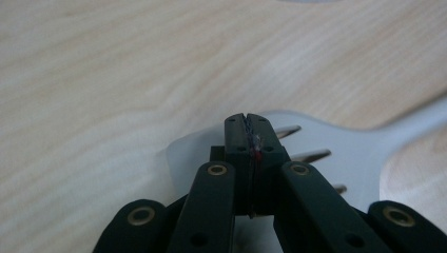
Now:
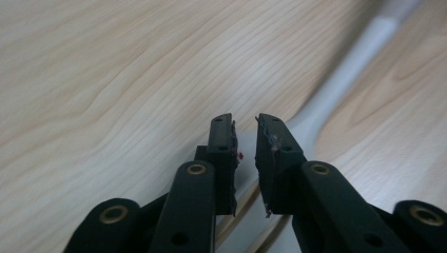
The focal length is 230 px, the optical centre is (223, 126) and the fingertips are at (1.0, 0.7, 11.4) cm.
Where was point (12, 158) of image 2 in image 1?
[89, 144]
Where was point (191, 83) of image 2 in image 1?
[268, 87]
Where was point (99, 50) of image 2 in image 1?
[174, 44]
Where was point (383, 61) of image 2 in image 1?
out of view
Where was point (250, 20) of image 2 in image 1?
[328, 29]
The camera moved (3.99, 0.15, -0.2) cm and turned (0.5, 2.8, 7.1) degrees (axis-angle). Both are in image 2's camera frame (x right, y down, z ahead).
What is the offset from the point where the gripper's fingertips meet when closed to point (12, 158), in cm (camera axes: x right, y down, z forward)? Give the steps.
Same point in image 1: (89, 144)
Lens distortion: small
Without the rotation = (89, 144) rotated by (-0.5, -2.8, -7.1) degrees = (77, 164)
Shift in x = 77 - 12 = 65 px
Pixels from centre = 77 - 223 = -146 px
Depth = (focal length · move right - pixels from centre · move ahead) / shift = (230 · 3.99 - (-146) · (-0.2)) / 65 = (917.7 - 29.2) / 65 = 888.5 / 65 = 13.7 cm
Right of the camera ≈ -12.8 cm
Down from the camera ≈ 1.9 cm
From the fingertips = (right, down, depth) - fingertips = (-12.8, 1.9, 13.7) - (1.0, 0.7, 11.4) = (-13.8, 1.2, 2.3) cm
If I closed now, would that point be between the fingertips? no
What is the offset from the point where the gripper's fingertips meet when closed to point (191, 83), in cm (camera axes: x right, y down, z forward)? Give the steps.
Same point in image 1: (268, 87)
Lens distortion: small
Without the rotation = (268, 87) rotated by (-0.5, -2.8, -7.1) degrees = (251, 85)
Shift in x = 251 - 191 = 60 px
Pixels from centre = 251 - 223 = 28 px
Depth = (focal length · move right - pixels from centre · move ahead) / shift = (230 · 3.99 - 28 · (-0.2)) / 60 = (917.7 - (-5.6)) / 60 = 923.3 / 60 = 15.4 cm
Right of the camera = (x - centre x) · depth / focal length = (191 - 223) · 15.4 / 230 = -2.1 cm
Down from the camera = (y - centre y) · depth / focal length = (83 - 126) · 15.4 / 230 = -2.9 cm
From the fingertips = (right, down, depth) - fingertips = (-2.1, -2.9, 15.4) - (1.0, 0.7, 11.4) = (-3.1, -3.6, 4.0) cm
If I closed now, would that point be between the fingertips? no
